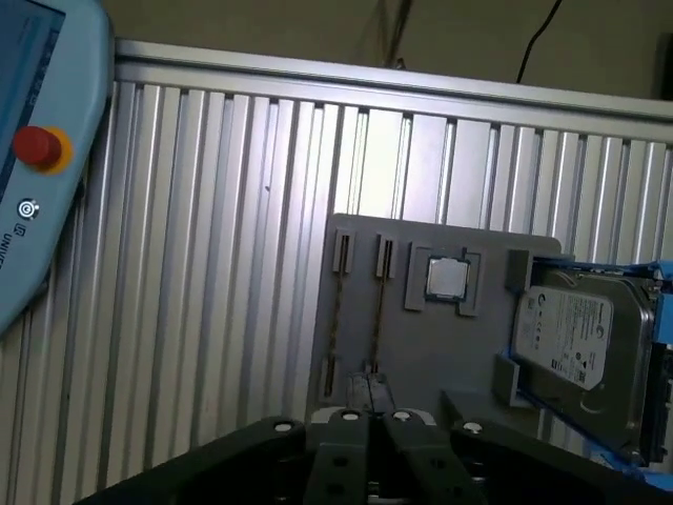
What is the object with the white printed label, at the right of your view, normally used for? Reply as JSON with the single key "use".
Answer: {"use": "storing computer data"}
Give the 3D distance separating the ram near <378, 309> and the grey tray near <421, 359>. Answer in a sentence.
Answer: It comes to 2.3 inches.
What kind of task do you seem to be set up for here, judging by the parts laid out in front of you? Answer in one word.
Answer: Assembly
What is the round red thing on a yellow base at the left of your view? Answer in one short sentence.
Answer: It is an emergency stop button.
